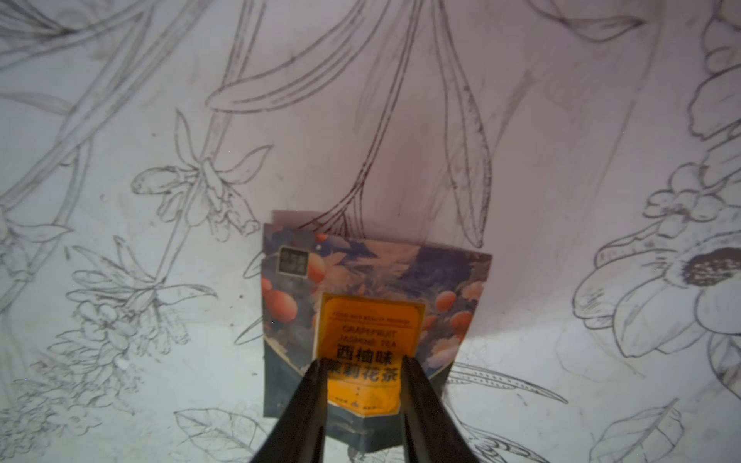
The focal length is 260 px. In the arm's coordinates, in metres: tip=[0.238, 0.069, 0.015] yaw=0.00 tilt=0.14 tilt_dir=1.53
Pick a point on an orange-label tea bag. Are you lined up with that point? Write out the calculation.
Orange-label tea bag: at (369, 330)
Going straight down, the gripper lands at: (365, 375)
Error right in the picture: about 0.001 m
Error up in the picture: about 0.018 m
Picture right, in the arm's axes = (cos(yaw), sin(yaw)) = (cos(0.00), sin(0.00)) = (1.000, 0.000)
Picture up, in the arm's axes = (-sin(yaw), cos(yaw)) = (0.000, 1.000)
Move = error right * picture right + error up * picture up = 0.001 * (1.000, 0.000) + 0.018 * (0.000, 1.000) = (0.001, 0.018) m
New position = tip + move = (0.238, 0.069) + (0.001, 0.018) = (0.239, 0.087) m
Length of the move = sqrt(0.001^2 + 0.018^2) = 0.018 m
Lined up (within 0.02 m)? 0.018 < 0.02, so yes
